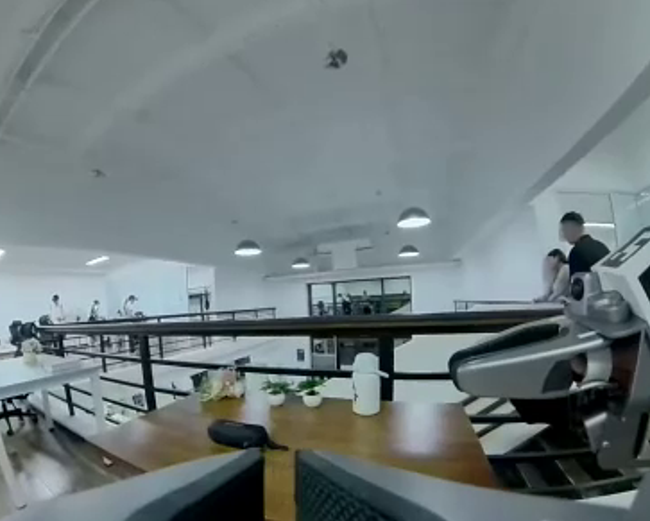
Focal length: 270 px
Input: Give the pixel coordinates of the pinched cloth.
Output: not found
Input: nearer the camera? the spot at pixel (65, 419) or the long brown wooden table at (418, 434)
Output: long brown wooden table at (418, 434)
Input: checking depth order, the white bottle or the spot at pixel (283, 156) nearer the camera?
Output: white bottle
